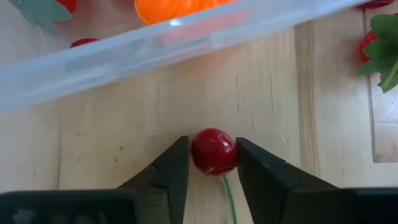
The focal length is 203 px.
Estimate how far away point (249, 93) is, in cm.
11.4
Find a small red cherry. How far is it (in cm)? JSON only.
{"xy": [213, 151], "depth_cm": 9.7}
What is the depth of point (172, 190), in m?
0.062
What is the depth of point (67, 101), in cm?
10.7
